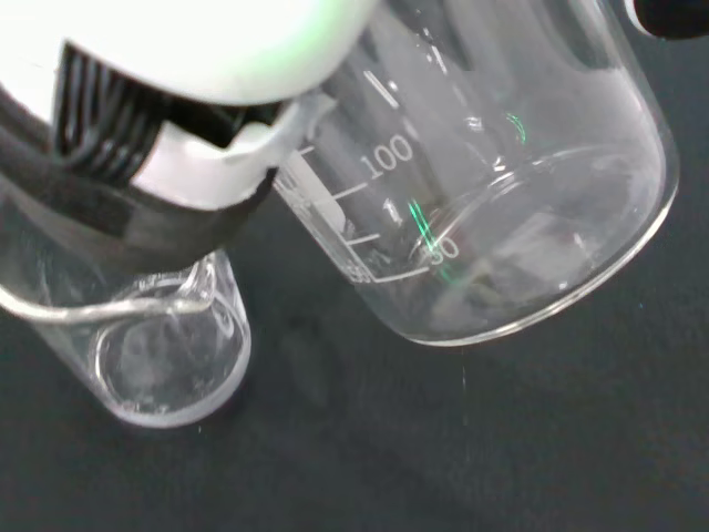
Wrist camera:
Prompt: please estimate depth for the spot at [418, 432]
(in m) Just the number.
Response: 0.268

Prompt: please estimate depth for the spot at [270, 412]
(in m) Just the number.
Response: 0.272

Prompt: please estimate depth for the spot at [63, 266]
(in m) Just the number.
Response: 0.300

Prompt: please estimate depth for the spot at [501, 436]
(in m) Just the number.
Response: 0.267

